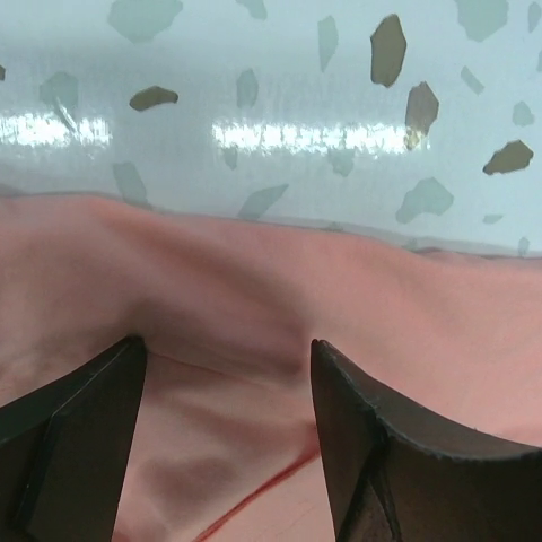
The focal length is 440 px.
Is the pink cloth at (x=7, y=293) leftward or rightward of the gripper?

left

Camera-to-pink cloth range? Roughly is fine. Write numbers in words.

thirteen centimetres

